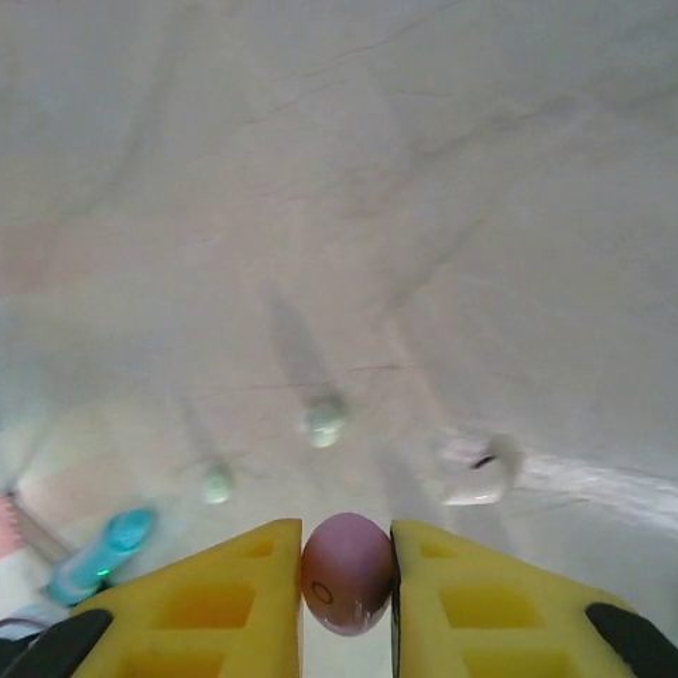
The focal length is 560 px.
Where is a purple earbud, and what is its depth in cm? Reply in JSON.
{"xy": [346, 577], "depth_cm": 8.2}
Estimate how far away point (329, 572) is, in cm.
8.3
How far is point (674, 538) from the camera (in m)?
0.166
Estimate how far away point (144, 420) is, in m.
0.394
